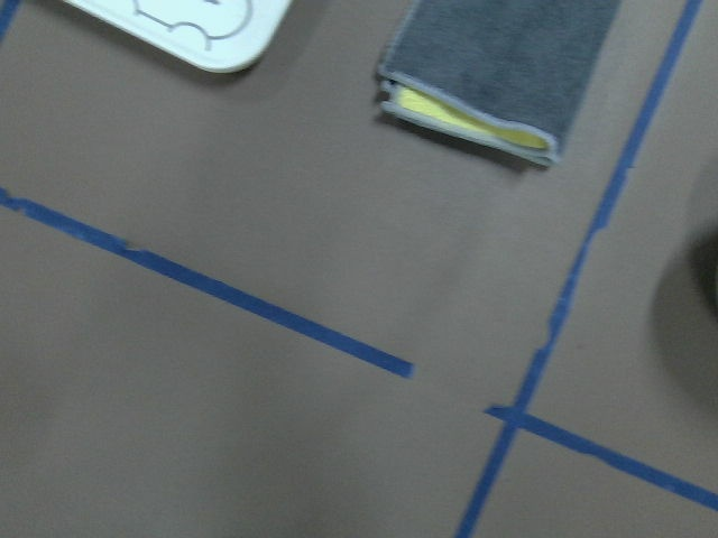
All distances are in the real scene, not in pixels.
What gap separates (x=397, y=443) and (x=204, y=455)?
118mm

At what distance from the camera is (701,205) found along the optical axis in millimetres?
337

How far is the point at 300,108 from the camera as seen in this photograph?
0.33 m

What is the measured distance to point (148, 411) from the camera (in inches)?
12.42

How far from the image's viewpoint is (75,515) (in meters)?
0.31

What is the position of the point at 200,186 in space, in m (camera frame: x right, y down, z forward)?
(-0.100, -0.050, 0.322)

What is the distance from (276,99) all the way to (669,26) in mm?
264

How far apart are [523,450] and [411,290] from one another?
12.2 centimetres

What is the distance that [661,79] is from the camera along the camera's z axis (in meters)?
0.34

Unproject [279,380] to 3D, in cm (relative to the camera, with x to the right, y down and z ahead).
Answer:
(-5.0, 7.0, 32.0)

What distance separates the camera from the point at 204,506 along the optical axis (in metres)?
0.32

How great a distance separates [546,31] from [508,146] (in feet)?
0.25

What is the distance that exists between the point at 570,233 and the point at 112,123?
0.972ft

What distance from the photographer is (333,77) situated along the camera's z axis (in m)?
0.33

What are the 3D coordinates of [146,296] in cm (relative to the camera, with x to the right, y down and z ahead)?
(-13.1, 1.8, 31.8)

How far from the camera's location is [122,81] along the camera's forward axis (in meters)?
0.32

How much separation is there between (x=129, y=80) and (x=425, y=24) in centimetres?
18.7

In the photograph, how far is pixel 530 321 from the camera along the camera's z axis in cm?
32.9
